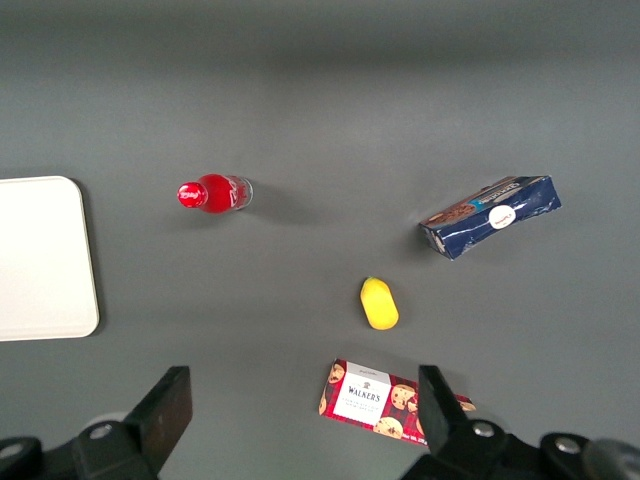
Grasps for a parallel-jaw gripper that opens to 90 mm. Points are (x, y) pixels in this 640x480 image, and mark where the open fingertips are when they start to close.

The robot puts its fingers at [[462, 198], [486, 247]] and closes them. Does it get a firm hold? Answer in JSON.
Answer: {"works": true}

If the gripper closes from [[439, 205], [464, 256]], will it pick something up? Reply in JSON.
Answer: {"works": false, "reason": "off_balance"}

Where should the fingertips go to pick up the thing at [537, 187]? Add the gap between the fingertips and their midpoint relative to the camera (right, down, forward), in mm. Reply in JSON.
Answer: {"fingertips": [[508, 234], [511, 174]], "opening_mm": 79, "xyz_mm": [243, -47, 504]}

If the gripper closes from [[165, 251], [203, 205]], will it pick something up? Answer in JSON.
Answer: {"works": false, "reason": "finger_hits_object"}

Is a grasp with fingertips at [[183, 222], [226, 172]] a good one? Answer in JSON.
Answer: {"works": true}

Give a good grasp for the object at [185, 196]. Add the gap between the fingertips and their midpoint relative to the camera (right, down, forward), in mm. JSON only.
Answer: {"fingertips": [[202, 223], [206, 168]], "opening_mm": 64, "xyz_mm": [-138, -51, 444]}

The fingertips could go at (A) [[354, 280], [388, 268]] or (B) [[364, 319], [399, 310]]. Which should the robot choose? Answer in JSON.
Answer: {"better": "B", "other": "slips"}

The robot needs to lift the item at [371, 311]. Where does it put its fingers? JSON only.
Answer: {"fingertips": [[357, 308], [398, 296]]}

